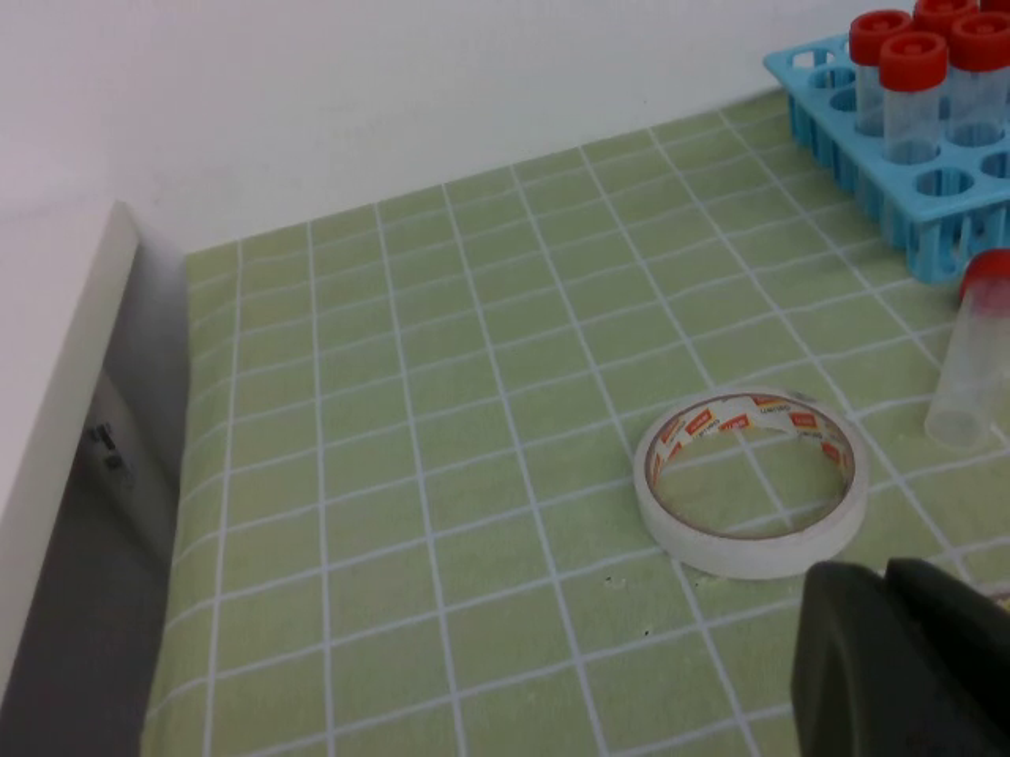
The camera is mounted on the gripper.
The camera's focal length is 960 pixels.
[request] Can you estimate how wide the white tape roll at x=794, y=413 actually is in metres?
[reply] About 0.093 metres across.
